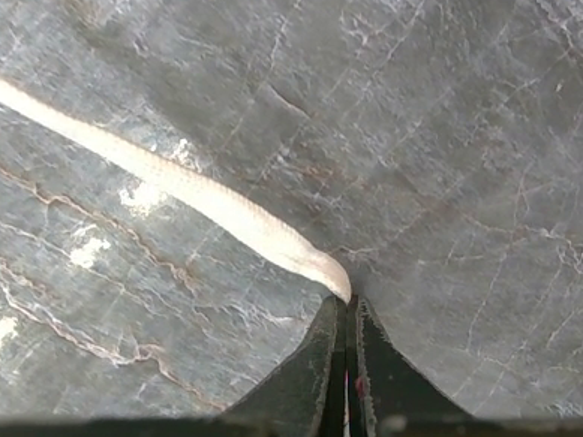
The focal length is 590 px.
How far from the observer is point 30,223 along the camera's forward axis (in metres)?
0.141

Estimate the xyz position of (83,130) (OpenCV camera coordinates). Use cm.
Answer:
(-4.5, -1.9, 13.2)

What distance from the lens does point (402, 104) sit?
0.428 feet

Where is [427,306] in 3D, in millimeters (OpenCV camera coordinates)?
(36, 23, 153)

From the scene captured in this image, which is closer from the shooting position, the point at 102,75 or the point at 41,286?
the point at 102,75

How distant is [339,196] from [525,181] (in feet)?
0.151

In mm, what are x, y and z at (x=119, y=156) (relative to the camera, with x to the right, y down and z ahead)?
(-38, -14, 135)

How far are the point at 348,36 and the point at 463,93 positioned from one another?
29mm

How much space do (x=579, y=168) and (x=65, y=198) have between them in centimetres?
12.2

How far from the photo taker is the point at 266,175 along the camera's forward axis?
0.137m

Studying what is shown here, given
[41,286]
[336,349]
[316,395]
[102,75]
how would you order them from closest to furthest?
[316,395], [336,349], [102,75], [41,286]

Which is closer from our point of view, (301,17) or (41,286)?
(301,17)

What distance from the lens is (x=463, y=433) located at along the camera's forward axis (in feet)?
0.107

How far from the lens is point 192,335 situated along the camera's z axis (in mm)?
155

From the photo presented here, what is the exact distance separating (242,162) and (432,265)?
0.055m

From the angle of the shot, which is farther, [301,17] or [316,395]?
[301,17]

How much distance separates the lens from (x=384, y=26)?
12.3cm

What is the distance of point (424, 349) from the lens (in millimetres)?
159

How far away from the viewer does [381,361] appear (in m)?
0.099

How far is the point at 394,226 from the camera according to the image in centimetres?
14.3

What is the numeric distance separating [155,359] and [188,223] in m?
0.041

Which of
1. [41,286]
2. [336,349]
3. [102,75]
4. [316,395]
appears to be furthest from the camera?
[41,286]
